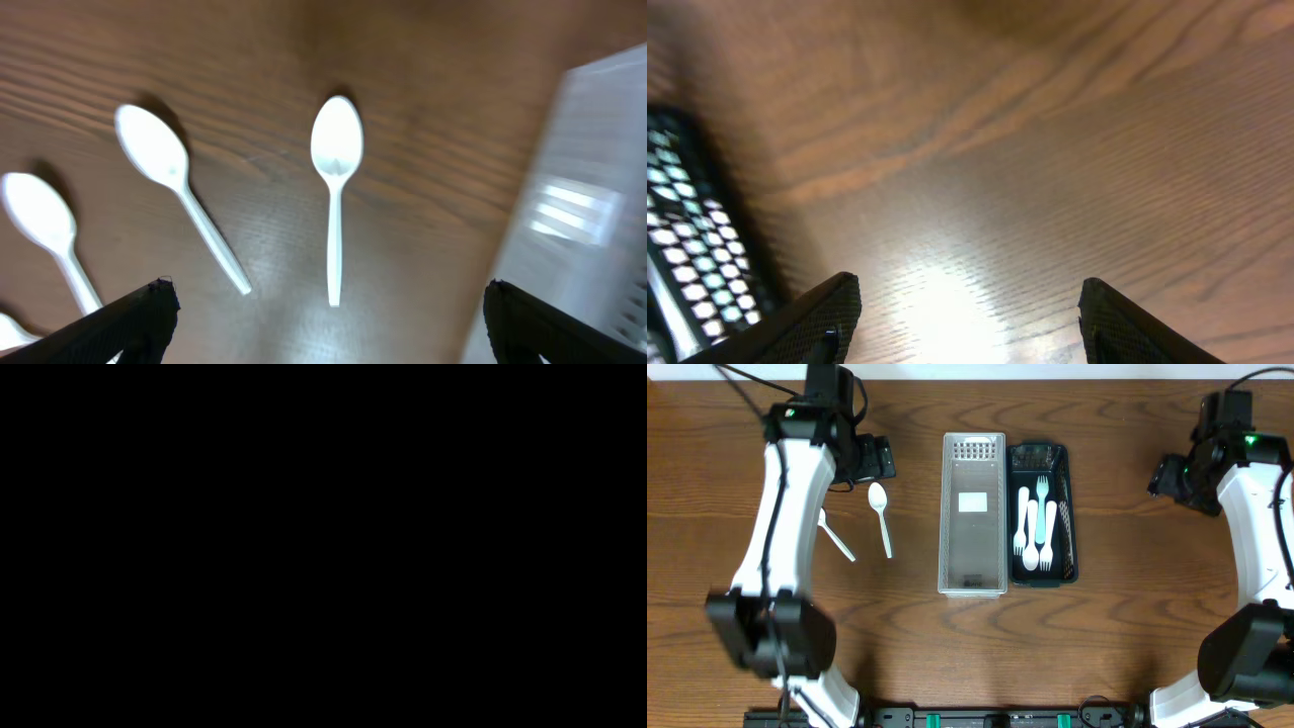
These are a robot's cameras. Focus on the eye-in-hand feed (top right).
### If you want to line up with the dark basket at (687, 252), is it a left or a right move?
Left

### Quick check: fingertips to the dark basket at (687, 252), along the approach axis, how far?
~0.090 metres

